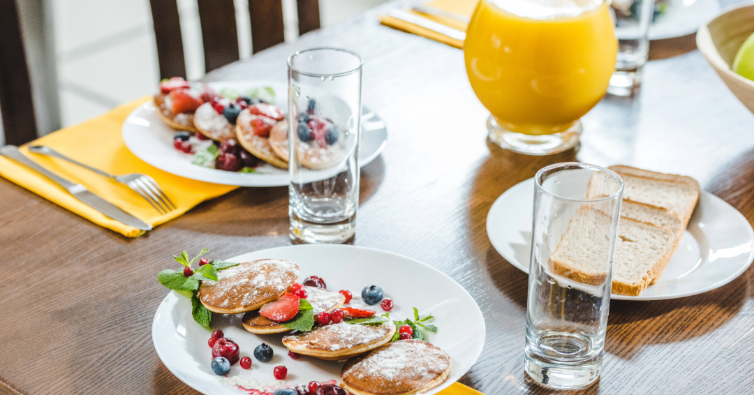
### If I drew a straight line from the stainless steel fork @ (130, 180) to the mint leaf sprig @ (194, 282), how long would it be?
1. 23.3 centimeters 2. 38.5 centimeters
1.

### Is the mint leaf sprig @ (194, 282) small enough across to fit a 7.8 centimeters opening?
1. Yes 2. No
1.

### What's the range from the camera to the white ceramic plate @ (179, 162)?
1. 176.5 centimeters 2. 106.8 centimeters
2.

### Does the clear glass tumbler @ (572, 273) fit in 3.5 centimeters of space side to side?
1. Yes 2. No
2.

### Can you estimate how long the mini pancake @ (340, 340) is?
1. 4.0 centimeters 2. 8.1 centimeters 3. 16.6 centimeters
2.

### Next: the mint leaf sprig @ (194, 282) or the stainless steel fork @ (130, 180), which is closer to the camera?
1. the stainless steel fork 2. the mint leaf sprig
2.

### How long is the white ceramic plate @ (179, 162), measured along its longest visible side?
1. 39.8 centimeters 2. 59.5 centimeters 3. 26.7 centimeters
3.

